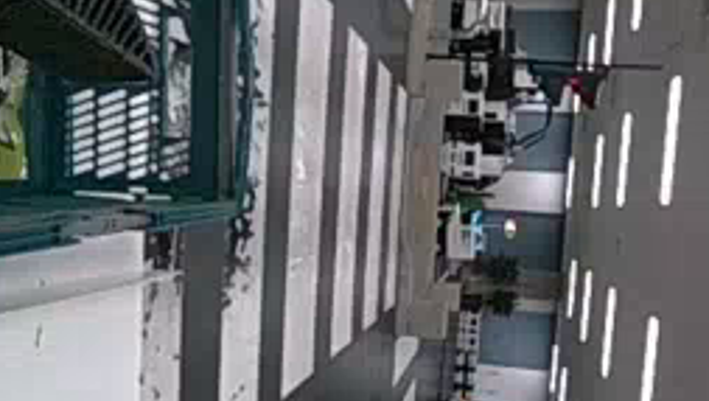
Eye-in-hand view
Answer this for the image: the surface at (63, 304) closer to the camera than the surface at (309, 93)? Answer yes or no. Yes
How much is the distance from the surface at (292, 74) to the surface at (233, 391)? 1.56m
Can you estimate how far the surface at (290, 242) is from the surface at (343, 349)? 1.54m
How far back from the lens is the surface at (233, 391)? 2.61m
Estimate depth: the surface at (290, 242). 3.21m
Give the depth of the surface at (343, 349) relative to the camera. 4.45m
